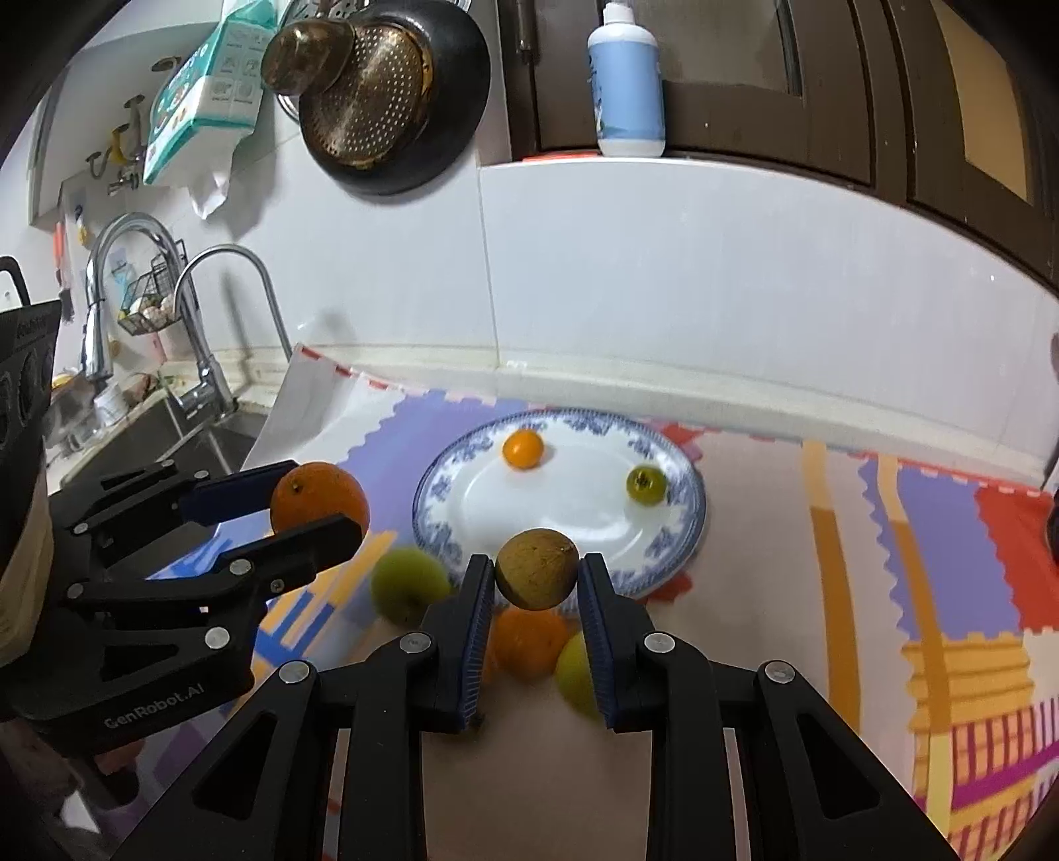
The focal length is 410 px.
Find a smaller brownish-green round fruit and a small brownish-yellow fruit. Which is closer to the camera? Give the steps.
Smaller brownish-green round fruit: pixel (645, 482), depth ≈ 28.6 cm
Small brownish-yellow fruit: pixel (538, 560), depth ≈ 11.5 cm
Comparison: 11.5 < 28.6
Answer: small brownish-yellow fruit
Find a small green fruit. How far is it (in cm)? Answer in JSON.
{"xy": [410, 578], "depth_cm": 20.8}
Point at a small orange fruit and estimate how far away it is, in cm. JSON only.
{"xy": [314, 491], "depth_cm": 13.4}
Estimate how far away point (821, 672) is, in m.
0.171
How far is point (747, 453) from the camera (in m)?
0.325
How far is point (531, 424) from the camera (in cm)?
38.1
